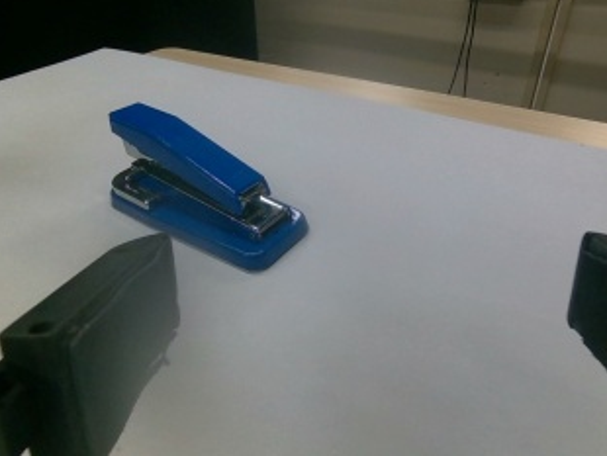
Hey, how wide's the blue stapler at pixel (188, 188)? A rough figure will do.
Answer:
6 centimetres
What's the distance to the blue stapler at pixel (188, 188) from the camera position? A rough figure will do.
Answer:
25 centimetres
